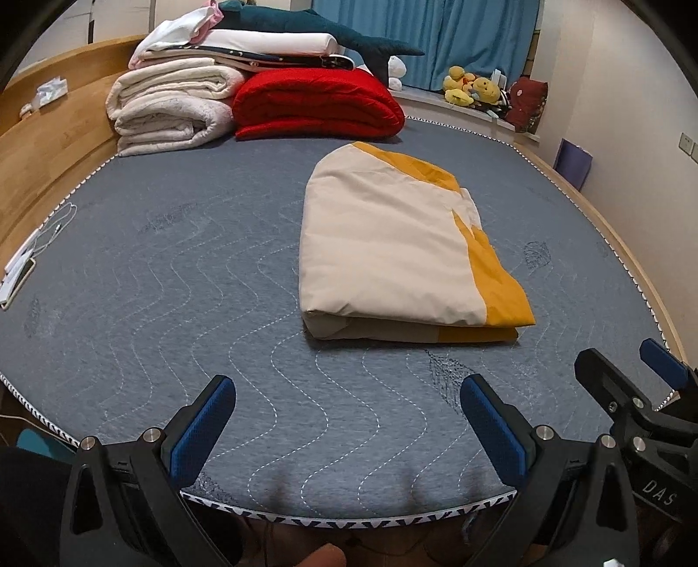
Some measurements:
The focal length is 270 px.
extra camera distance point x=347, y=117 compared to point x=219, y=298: 40.1cm
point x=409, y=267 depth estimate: 32.3cm
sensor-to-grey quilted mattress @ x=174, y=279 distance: 34.6cm
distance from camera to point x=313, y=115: 72.7cm
